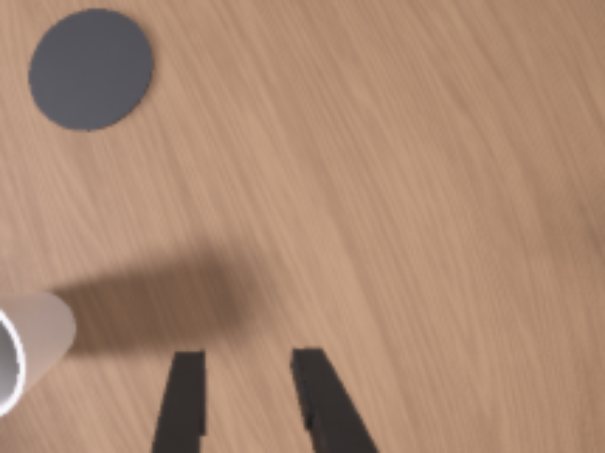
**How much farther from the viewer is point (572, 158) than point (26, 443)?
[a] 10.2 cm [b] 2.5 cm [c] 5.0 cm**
[c]

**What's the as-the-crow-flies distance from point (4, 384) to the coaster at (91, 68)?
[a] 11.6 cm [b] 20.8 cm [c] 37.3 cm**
[b]

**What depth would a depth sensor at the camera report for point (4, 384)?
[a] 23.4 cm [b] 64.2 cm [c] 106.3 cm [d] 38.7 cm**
[a]

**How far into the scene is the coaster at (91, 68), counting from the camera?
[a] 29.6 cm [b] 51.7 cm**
[a]

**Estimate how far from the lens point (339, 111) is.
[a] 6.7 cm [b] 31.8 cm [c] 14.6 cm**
[b]

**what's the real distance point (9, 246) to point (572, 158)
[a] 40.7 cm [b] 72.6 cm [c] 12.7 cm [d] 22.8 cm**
[a]

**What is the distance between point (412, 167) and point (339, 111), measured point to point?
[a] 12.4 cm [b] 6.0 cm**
[b]

